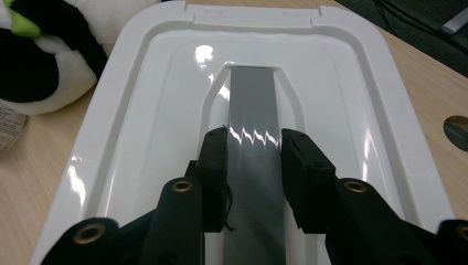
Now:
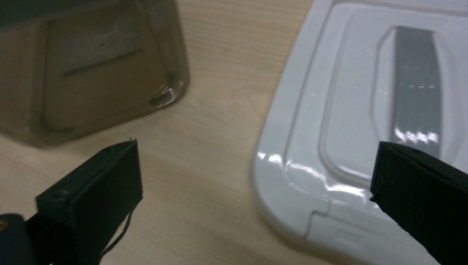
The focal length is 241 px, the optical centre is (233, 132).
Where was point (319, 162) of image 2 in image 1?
out of view
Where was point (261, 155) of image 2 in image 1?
out of view
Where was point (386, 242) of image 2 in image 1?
out of view
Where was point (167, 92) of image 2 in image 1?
out of view
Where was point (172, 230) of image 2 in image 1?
out of view
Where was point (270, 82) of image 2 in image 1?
out of view
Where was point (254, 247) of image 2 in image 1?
out of view
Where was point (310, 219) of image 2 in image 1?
out of view
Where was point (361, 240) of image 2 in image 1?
out of view
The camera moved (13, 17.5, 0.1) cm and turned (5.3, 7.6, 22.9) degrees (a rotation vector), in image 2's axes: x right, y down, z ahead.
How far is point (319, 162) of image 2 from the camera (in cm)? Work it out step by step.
Same point in image 1: out of view, so can't triangulate
Estimated depth ≈ 13.9 cm
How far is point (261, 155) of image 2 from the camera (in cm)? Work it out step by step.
Same point in image 1: out of view, so can't triangulate
Estimated depth ≈ 13.8 cm
